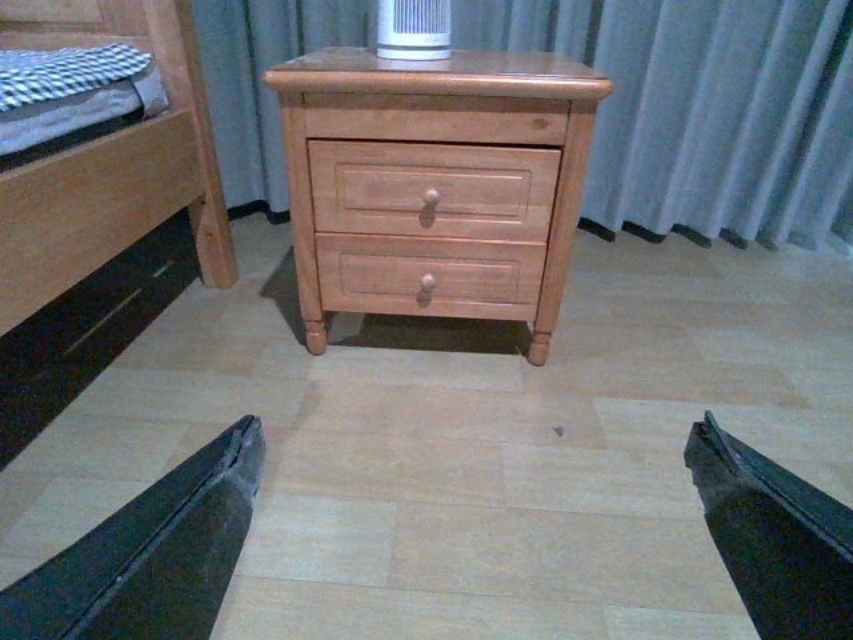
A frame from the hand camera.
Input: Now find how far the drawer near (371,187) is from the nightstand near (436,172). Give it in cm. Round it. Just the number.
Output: 10
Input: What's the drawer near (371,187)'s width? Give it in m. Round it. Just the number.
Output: 0.13
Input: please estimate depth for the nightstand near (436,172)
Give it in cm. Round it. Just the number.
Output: 78
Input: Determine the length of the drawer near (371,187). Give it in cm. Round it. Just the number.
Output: 36
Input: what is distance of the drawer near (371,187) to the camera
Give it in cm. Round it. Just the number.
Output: 80
